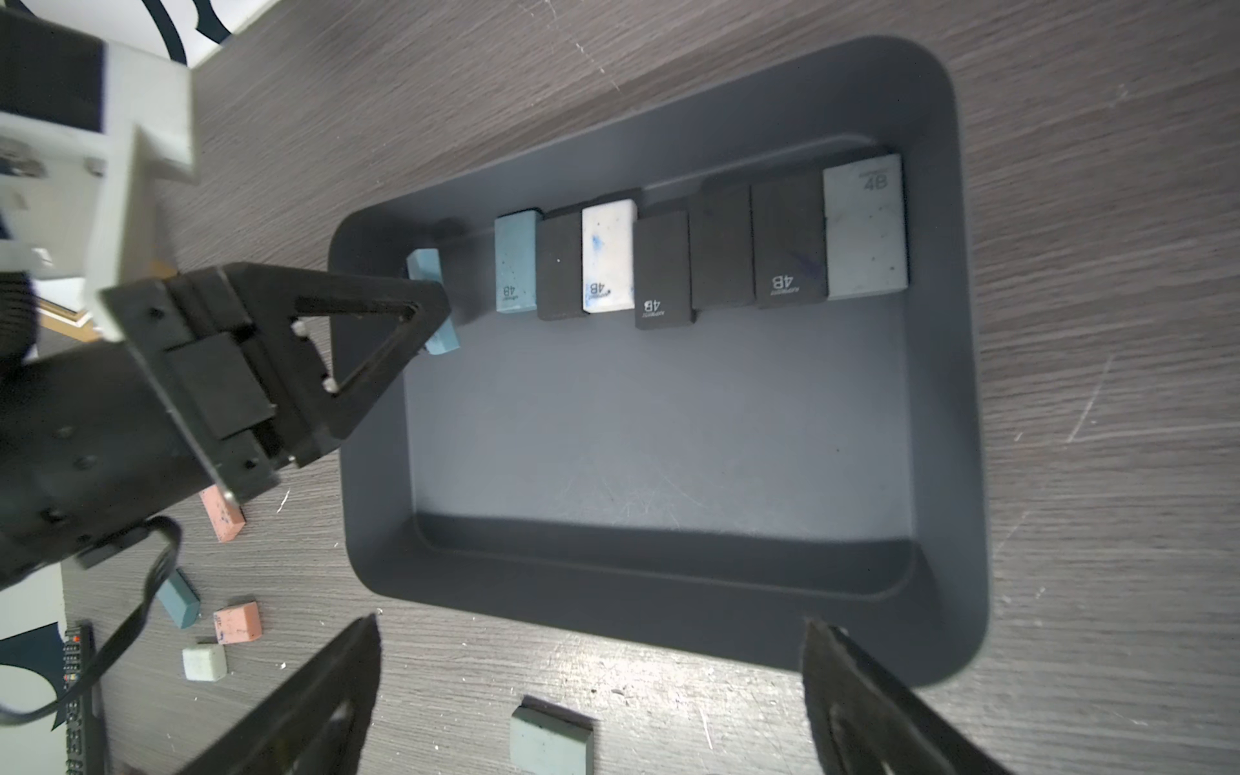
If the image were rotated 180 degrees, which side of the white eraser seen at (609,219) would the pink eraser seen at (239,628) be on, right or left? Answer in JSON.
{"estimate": "right"}
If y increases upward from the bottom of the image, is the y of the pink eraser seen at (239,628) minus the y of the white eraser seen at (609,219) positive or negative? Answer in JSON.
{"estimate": "negative"}
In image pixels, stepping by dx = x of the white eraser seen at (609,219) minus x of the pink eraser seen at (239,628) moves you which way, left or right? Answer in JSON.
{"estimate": "right"}
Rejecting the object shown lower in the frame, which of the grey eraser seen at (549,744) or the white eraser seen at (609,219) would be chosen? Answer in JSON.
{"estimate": "the white eraser"}
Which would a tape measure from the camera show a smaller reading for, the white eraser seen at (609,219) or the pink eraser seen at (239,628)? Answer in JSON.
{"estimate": "the white eraser"}
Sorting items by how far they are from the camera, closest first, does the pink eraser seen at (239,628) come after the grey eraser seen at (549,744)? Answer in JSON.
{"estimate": "yes"}
